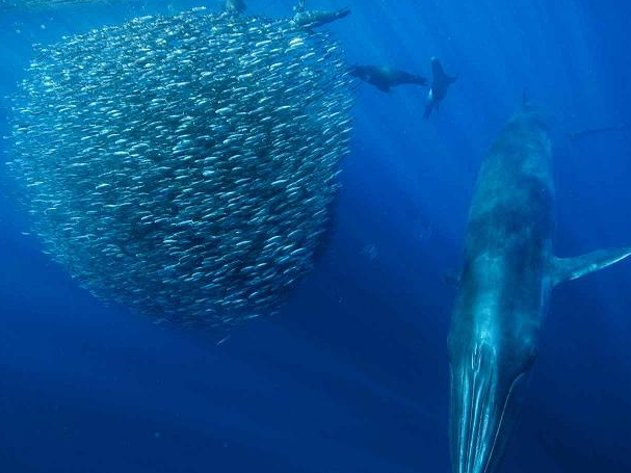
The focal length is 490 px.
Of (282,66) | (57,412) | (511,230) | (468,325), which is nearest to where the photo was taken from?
(468,325)

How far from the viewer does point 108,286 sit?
1018 centimetres

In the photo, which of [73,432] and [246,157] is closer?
[246,157]

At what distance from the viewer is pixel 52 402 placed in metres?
20.9

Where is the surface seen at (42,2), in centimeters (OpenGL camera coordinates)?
(-1384, 1184, -2380)

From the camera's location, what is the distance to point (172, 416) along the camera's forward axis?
18.8 meters

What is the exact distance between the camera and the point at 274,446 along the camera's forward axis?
1737cm

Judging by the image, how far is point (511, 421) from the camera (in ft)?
17.1

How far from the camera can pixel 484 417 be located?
195 inches

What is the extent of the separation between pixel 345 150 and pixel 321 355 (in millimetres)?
8267

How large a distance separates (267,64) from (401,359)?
990 centimetres

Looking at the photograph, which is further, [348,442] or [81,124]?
[348,442]

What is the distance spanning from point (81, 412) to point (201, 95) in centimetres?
1700

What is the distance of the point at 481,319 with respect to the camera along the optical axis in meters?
5.76

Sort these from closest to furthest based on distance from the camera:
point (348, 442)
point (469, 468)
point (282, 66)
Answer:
1. point (469, 468)
2. point (282, 66)
3. point (348, 442)

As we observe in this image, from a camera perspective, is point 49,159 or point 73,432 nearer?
point 49,159

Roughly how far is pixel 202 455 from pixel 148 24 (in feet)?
48.5

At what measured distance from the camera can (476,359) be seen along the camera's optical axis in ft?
17.5

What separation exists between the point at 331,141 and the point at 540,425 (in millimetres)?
9095

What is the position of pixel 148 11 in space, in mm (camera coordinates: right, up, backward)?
(-12741, 17091, -36240)

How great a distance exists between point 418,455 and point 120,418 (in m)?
11.5

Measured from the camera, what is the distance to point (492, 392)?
16.7 feet

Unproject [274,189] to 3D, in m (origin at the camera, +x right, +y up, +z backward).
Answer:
(-0.67, 0.77, -8.05)
